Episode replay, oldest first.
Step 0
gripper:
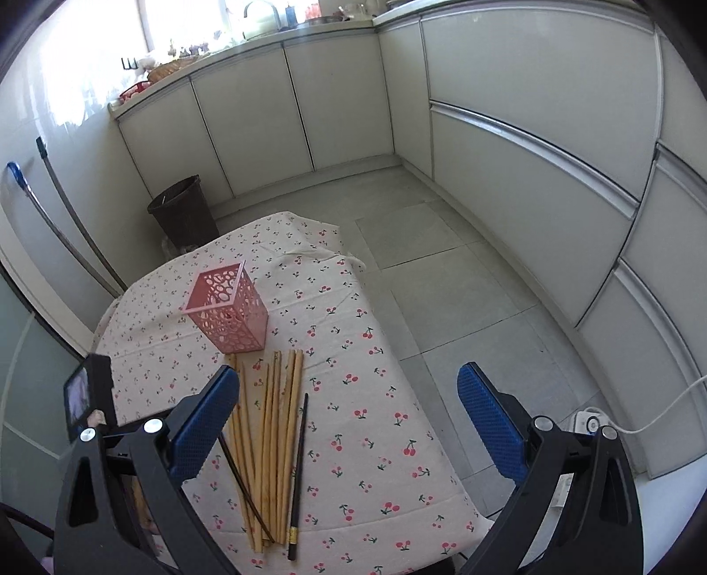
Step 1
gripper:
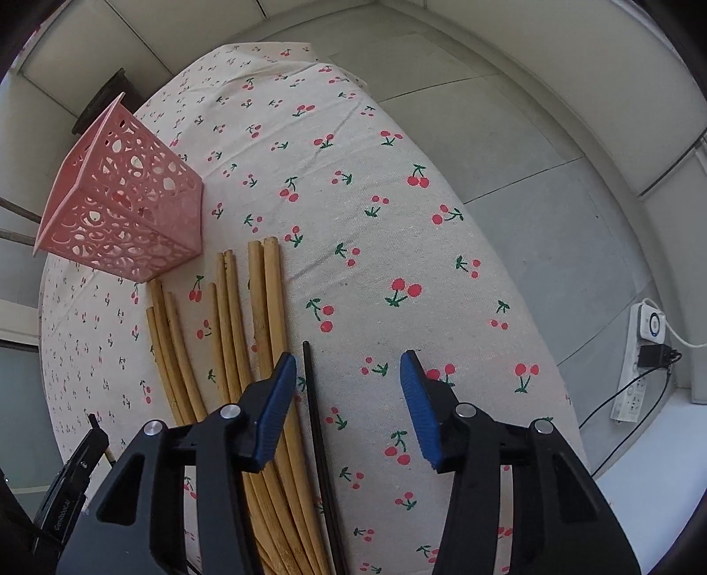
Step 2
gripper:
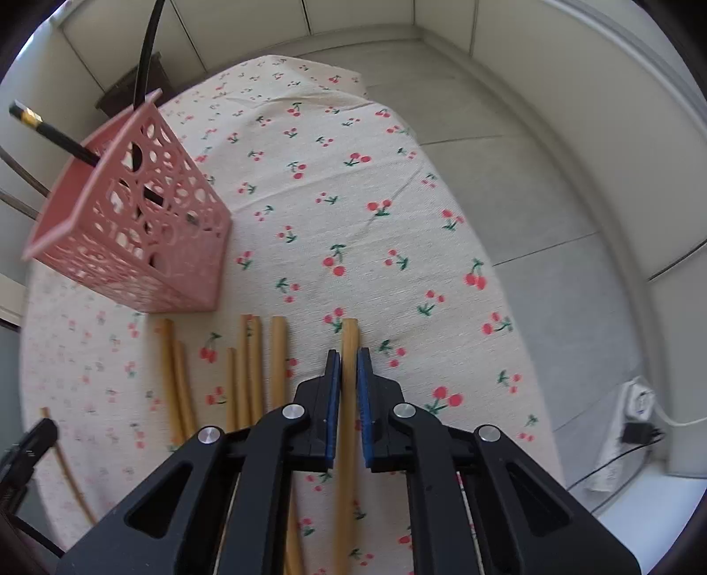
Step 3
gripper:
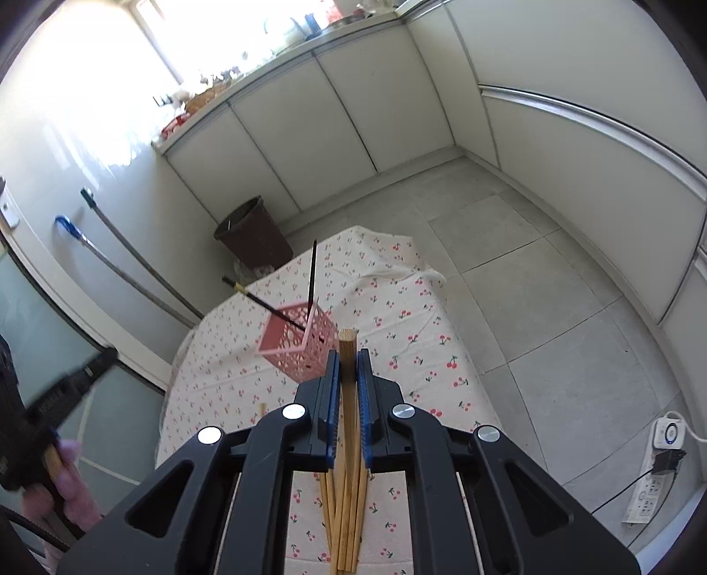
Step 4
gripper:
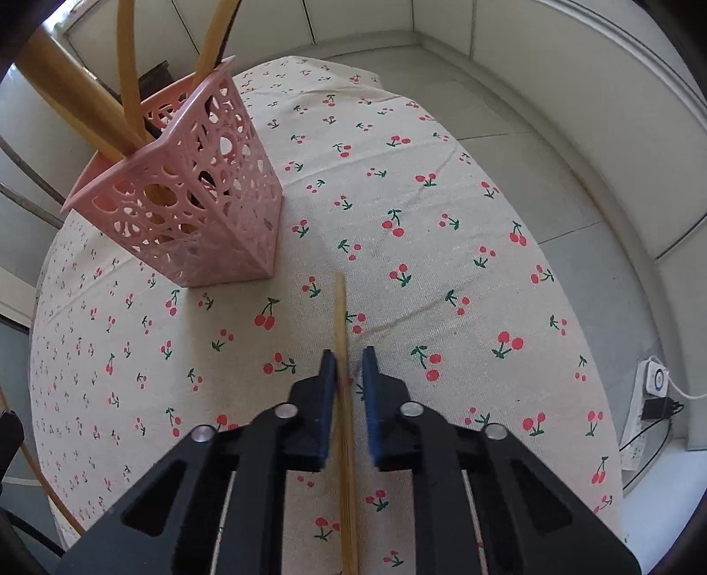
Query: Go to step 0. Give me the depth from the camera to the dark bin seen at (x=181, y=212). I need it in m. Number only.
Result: 0.873
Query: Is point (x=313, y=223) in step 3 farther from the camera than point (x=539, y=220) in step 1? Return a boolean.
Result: true
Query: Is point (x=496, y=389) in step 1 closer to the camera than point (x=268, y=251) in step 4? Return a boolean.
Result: true
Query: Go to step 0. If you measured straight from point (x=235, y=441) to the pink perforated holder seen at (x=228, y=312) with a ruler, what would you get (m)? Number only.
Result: 0.155
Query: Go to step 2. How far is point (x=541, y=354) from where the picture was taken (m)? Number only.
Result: 0.348
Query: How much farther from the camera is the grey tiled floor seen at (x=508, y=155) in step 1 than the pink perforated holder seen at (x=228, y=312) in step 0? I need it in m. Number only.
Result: 0.103
